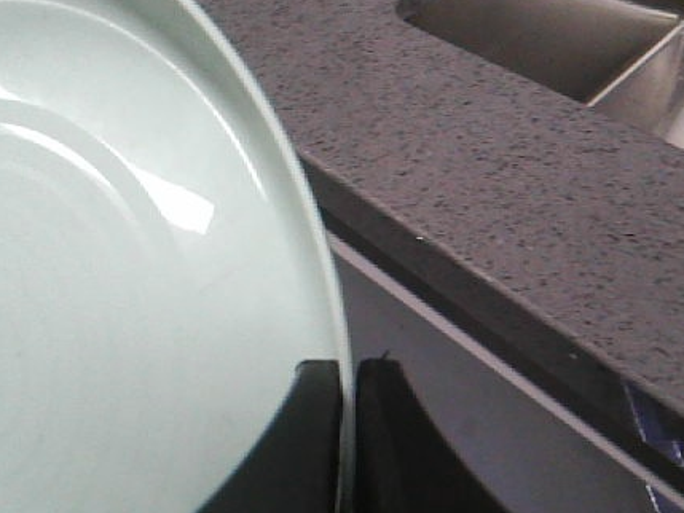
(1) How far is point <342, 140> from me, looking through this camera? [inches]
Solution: 15 in.
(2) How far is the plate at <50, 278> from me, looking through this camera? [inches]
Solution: 6 in.
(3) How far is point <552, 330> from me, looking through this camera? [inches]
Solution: 12 in.
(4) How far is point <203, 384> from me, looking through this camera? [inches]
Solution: 6 in.
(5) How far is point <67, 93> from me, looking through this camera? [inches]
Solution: 7 in.
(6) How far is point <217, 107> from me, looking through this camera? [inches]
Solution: 6 in.
